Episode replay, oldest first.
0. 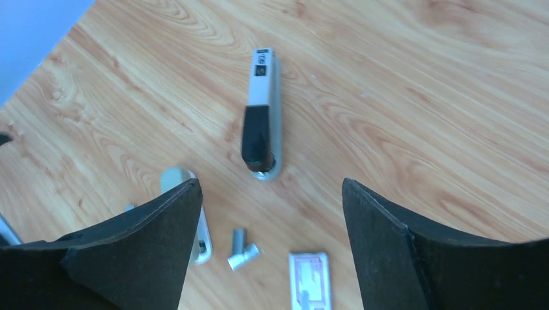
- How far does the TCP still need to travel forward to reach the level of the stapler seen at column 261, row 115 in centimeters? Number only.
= 12.6
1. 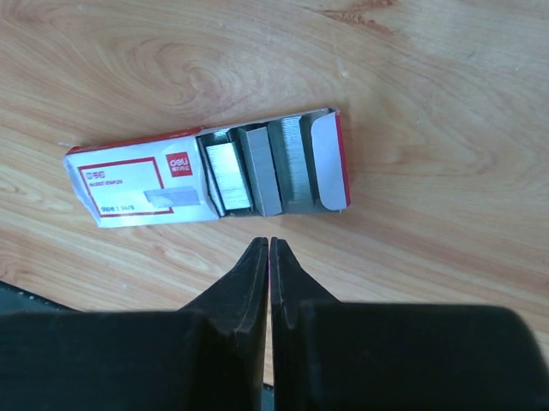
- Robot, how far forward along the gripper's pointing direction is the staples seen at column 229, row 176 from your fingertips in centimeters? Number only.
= 2.2
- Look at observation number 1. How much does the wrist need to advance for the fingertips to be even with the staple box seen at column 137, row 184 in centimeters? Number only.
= 2.7
